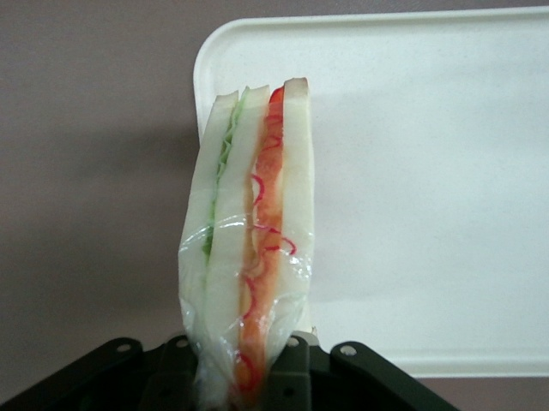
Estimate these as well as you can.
Find the wrapped sandwich. Give the pixel, then the depth in cm.
(250,248), 11.5 cm

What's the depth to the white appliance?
I can't tell, because I don't see any white appliance.

